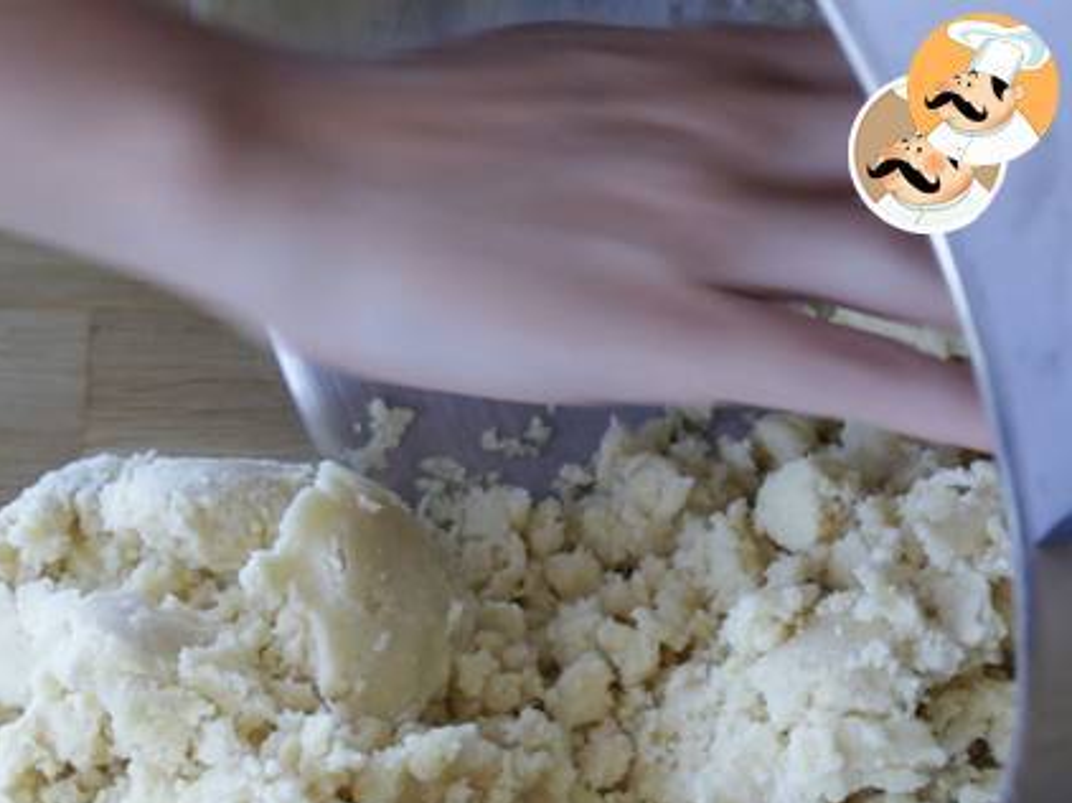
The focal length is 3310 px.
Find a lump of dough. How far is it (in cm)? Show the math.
Position in the image: (361, 595)
Opposite edges: (316, 476), (412, 715)
Span in the image = sqrt((412 - 316)**2 + (715 - 476)**2) = 258 px
Physical span ~ 5.8 cm
Depth = focal length * physical span / span in the image = 3310 * 5.8 / 258 = 74.4 cm
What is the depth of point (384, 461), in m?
0.830
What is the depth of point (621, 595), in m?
0.780
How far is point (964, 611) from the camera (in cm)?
73.4
